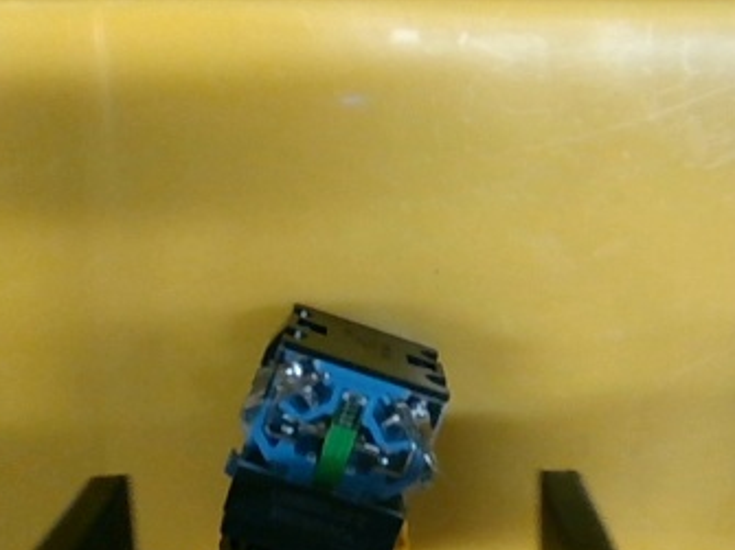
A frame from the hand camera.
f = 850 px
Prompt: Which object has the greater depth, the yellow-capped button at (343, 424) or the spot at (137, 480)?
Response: The spot at (137, 480).

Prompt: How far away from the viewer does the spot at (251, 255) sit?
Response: 17.6 centimeters.

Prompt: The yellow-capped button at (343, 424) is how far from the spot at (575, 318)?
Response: 5.6 centimeters.

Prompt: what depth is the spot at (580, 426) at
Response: 18.4 centimeters.

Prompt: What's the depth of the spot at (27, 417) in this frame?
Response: 18.6 centimeters.

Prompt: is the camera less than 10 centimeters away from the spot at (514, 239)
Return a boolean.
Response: False

